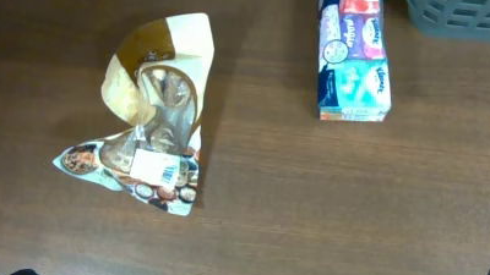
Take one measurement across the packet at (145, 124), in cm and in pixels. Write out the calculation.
Physical size ≈ 20.0 cm
Edges: (120, 190), (187, 15)
Size in pixels = √((187 − 120)² + (190 − 15)²) = 187 px
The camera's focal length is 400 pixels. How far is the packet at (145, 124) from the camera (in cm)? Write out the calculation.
Distance from the camera = focal length × physical size / size in pixels = 400 × 20.0 / 187 = 42.8 cm
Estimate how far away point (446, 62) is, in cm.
45.9
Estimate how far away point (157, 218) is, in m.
0.443
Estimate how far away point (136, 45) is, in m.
0.425
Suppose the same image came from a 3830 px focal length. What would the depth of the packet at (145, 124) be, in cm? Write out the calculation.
Distance from the camera = focal length × physical size / size in pixels = 3830 × 20.0 / 187 = 409.6 cm
